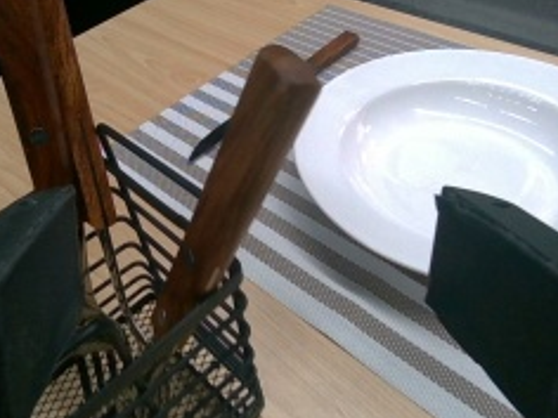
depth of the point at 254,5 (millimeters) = 542
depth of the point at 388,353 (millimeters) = 270
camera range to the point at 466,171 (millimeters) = 348
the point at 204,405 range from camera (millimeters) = 232
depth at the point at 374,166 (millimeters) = 350
